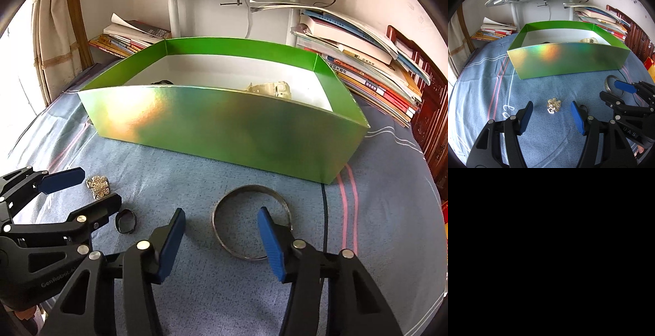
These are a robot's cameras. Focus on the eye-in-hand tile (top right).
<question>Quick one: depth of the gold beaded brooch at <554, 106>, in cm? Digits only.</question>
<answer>11.4</answer>
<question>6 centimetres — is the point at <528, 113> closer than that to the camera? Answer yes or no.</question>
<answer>No.</answer>
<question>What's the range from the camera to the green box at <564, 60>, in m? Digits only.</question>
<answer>0.133</answer>
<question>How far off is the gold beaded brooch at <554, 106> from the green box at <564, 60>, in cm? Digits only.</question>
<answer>7.8</answer>
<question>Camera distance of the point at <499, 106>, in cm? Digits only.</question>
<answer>12.7</answer>
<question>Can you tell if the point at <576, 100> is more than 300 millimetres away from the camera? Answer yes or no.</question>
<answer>No.</answer>
